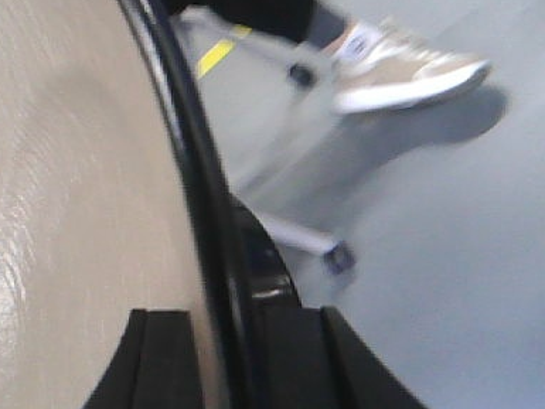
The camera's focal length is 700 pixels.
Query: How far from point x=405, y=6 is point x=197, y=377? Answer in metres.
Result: around 1.53 metres
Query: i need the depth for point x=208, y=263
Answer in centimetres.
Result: around 11 centimetres
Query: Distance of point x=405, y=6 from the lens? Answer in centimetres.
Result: around 153 centimetres
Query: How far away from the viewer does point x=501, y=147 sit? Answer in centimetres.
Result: around 124 centimetres
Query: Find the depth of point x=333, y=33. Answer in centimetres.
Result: around 134 centimetres
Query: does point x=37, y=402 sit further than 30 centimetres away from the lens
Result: nope
